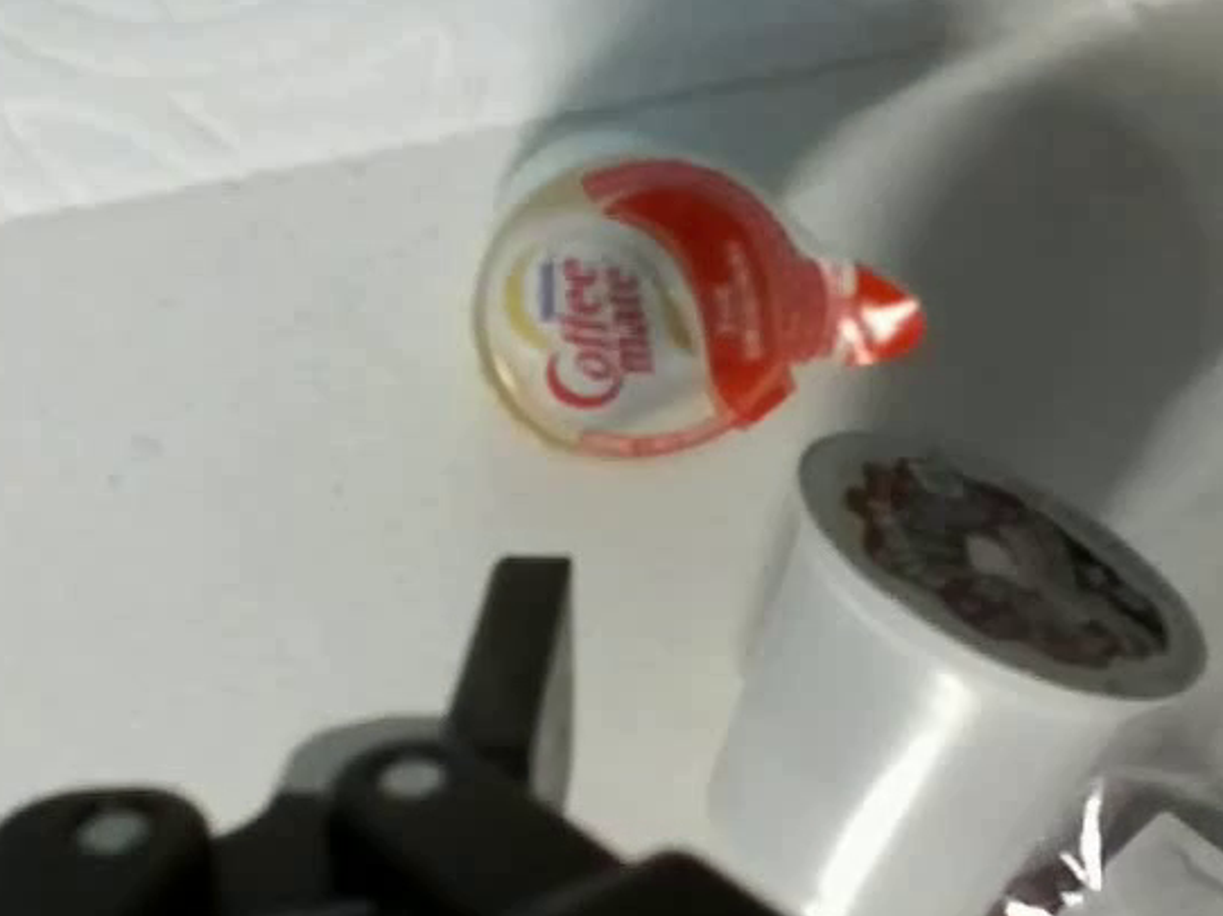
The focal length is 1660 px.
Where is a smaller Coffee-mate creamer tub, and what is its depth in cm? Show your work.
Location: (658, 306)
Opposite edges: (489, 379), (793, 232)
Size in the image = √((793 - 489)² + (379 - 232)²) = 338 px
Actual size ≈ 3.4 cm
Depth = focal length × actual size / size in the image = 1660 × 3.4 / 338 = 16.7 cm
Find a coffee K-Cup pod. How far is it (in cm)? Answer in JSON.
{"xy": [943, 693], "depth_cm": 16.8}
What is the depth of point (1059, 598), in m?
0.183
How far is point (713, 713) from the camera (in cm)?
21.5
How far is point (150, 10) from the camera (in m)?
0.175
